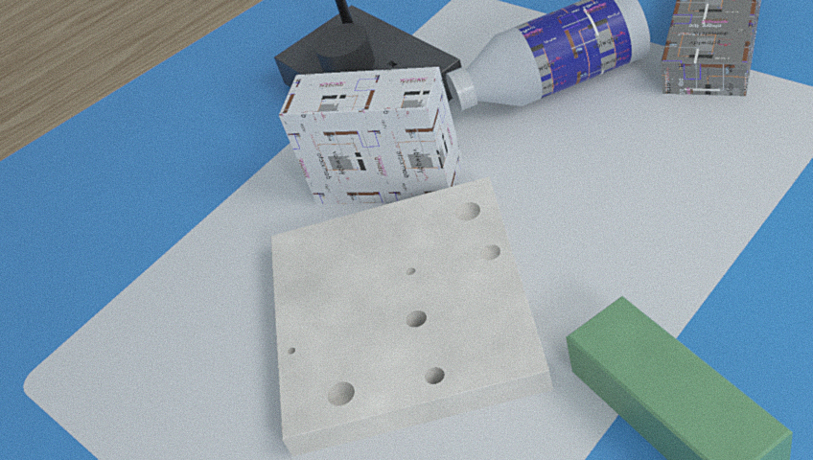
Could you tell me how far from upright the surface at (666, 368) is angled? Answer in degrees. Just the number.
90
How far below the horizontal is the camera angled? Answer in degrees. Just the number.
45
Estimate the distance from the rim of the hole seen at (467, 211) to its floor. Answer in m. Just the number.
0.007
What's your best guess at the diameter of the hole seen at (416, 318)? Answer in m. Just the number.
0.013
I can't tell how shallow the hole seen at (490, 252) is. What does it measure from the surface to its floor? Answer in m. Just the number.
0.006
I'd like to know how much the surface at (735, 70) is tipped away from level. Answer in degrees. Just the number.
90
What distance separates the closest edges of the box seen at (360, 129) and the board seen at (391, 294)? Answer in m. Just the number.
0.004
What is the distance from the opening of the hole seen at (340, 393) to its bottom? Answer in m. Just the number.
0.011
